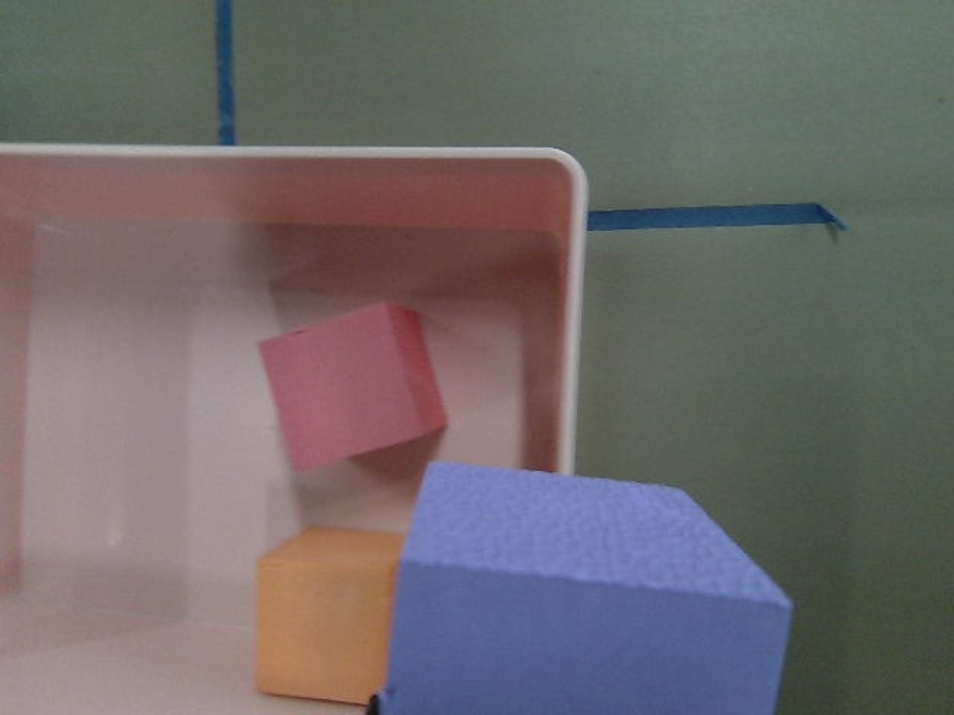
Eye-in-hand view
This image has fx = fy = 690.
Q: From the red-pink block at <352, 380> to the orange block at <325, 581>: what is the 3D move in camera-relative left/right, up/down and forward/back?
(A) left: 1.2 cm, then down: 9.0 cm, then forward: 0.2 cm
(B) left: 1.2 cm, then up: 9.0 cm, then forward: 0.2 cm
A: A
Q: Would the red-pink block at <352, 380> be narrow enough for fingers opened to 3.5 cm?
(A) No
(B) Yes
A: A
